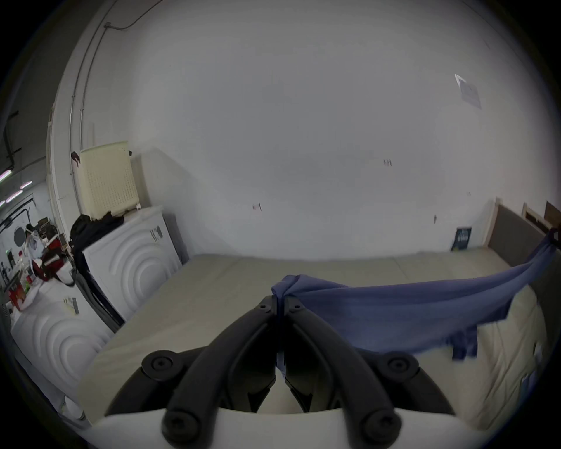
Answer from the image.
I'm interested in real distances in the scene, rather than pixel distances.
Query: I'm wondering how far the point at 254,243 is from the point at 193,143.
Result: 66.1 centimetres
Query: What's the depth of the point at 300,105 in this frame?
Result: 60.0 centimetres
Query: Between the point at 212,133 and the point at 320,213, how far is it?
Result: 68.3 centimetres
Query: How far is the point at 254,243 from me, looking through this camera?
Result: 93.9 centimetres
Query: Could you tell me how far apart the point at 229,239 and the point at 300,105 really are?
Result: 81.3 centimetres
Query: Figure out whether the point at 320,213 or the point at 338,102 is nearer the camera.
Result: the point at 338,102
